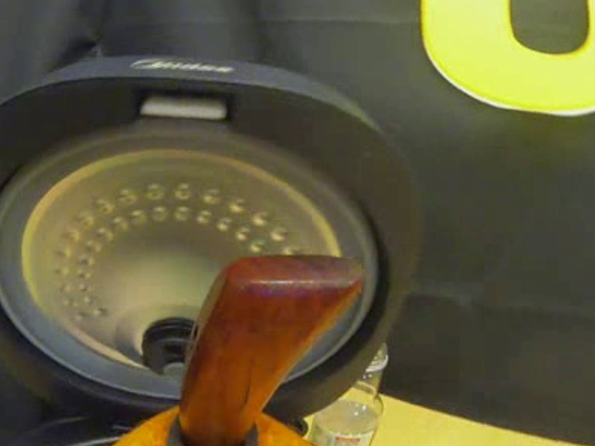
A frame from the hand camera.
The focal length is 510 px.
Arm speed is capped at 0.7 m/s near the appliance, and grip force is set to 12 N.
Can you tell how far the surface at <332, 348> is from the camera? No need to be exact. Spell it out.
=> two hundred seventy-three millimetres
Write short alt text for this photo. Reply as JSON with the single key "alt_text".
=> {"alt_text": "The raised lid of a dark kitchen appliance, with a glossy reddish-brown object in front of it"}
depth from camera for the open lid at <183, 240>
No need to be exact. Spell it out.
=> two hundred thirty-two millimetres
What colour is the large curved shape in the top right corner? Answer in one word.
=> Yellow
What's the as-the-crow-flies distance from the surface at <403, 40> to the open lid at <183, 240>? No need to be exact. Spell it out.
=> five hundred thirty-three millimetres
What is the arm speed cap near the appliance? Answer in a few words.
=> 0.7 m/s
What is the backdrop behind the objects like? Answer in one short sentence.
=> It is a plain, dark backdrop that looks nearly black.
